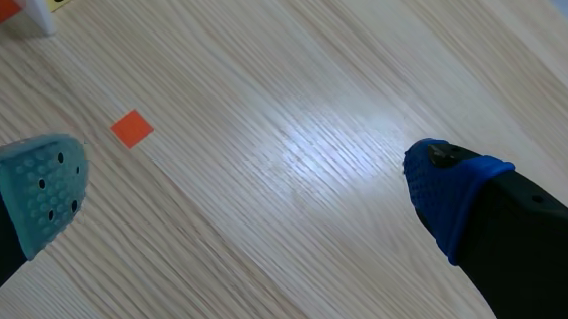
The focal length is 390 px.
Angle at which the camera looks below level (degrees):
70
